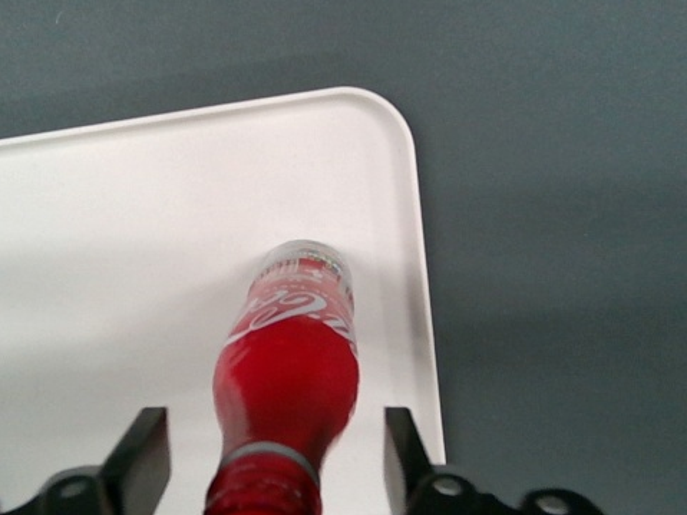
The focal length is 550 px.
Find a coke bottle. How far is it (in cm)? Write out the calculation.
Pixel: (287, 392)
Endpoints: (216, 409), (347, 422)
Size in pixels = sqrt((347 - 216)^2 + (422 - 409)^2) = 132 px
True size: about 3.6 cm
Distance = focal length * true size / size in pixels = 550 * 3.6 / 132 = 15.0 cm
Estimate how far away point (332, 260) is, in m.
0.27
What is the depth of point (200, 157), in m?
0.28
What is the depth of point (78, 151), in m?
0.28
